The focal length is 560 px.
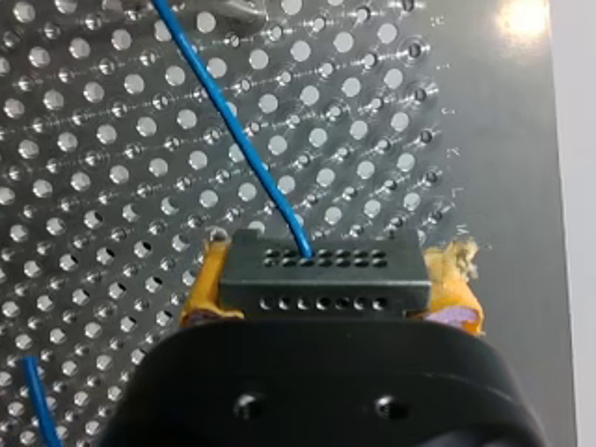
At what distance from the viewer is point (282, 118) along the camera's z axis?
0.269 meters

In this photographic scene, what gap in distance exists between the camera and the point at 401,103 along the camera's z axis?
0.264 metres

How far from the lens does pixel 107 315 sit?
308 mm

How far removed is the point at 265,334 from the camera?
8.4cm

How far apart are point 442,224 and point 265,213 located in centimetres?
9.0

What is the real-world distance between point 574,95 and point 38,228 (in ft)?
0.899

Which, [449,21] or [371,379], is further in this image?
[449,21]

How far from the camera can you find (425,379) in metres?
0.074

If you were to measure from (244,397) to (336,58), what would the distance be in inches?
8.37

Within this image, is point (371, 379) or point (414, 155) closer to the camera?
point (371, 379)

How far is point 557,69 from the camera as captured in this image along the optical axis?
0.259 m

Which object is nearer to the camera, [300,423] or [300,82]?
[300,423]

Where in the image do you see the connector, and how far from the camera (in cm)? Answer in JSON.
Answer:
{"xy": [321, 270], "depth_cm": 11.8}

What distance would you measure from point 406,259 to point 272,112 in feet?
0.542

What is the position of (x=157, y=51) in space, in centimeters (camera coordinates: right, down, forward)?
(-6.5, -8.0, 26.4)

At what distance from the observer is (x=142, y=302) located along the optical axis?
306 millimetres

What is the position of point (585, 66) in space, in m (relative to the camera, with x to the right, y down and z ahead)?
(0.135, -0.074, 0.259)

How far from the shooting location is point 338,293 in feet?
0.375

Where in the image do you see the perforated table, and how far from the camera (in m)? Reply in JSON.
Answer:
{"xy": [41, 140], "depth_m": 0.279}
